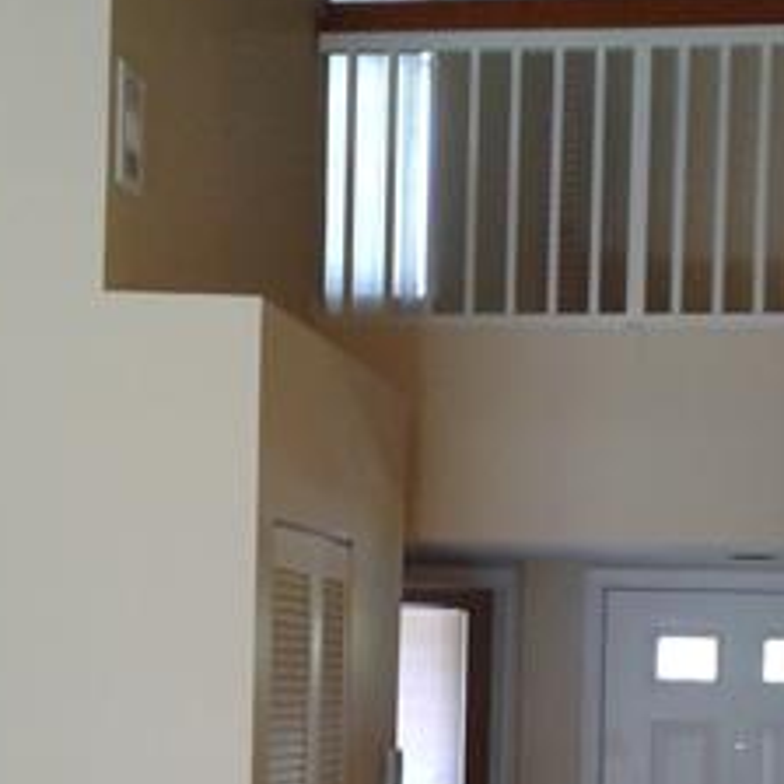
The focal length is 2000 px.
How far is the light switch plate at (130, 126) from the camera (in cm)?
425.5
